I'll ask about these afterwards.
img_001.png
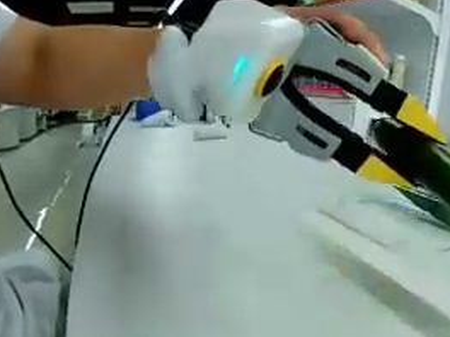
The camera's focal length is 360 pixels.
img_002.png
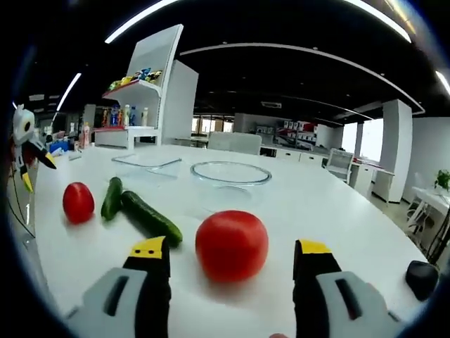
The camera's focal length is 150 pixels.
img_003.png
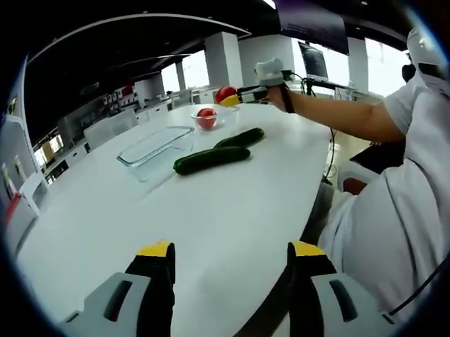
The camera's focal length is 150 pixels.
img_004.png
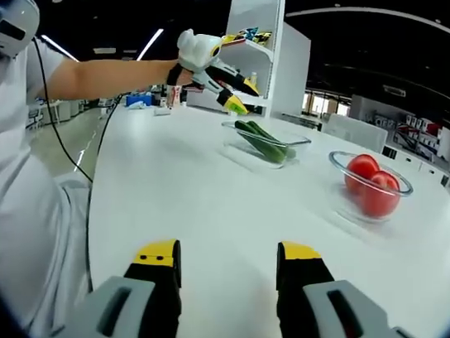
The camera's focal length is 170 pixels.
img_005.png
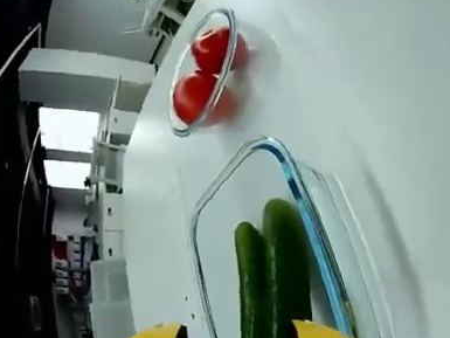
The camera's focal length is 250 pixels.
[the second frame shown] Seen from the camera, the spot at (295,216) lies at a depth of 256 millimeters.
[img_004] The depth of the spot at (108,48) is 3639 millimeters.
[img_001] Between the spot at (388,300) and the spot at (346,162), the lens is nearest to the spot at (388,300).
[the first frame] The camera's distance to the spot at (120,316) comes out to 199 millimeters.
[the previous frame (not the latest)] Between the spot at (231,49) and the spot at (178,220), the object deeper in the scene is the spot at (231,49).
